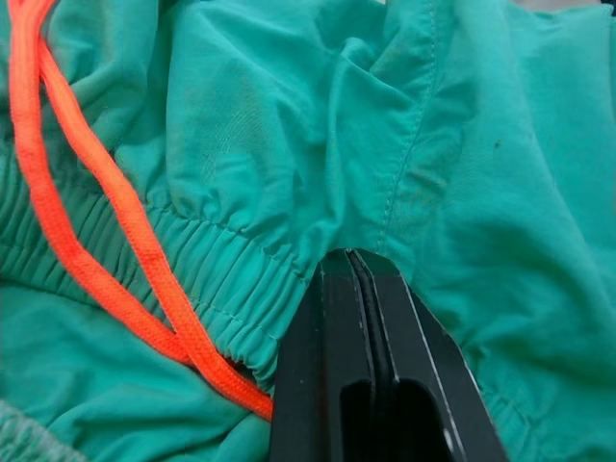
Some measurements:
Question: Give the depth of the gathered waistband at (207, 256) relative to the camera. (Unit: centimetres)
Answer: That's 8.4cm.

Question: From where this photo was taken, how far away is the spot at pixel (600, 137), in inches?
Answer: Roughly 3.8in from the viewpoint.

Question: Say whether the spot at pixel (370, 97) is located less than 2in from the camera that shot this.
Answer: no

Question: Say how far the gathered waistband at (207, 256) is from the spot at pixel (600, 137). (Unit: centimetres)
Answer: They're about 10.2cm apart.

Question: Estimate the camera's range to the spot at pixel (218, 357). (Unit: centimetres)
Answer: That's 7.7cm.

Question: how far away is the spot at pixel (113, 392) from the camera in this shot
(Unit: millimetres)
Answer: Depth: 75mm.

